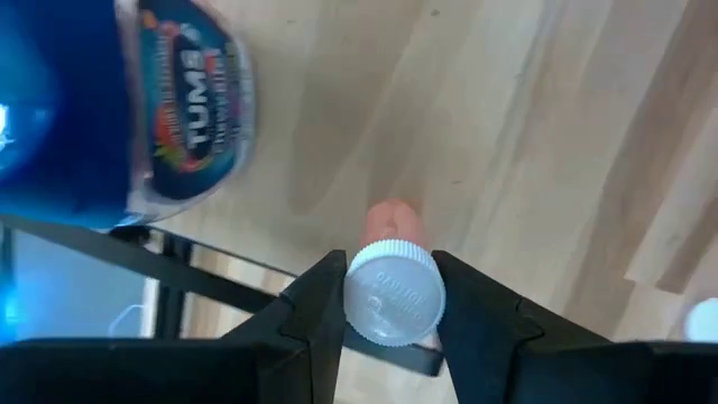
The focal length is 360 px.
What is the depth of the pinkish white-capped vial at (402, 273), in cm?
8.7
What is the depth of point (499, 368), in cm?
6.4
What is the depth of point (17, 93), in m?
0.067
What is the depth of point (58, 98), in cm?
7.0
